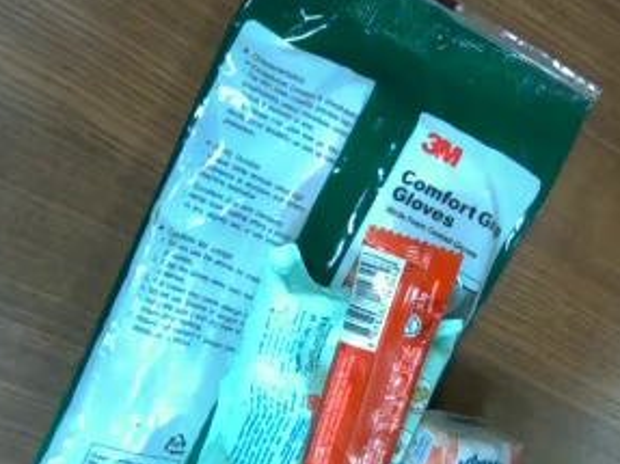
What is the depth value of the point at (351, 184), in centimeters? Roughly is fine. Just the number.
26
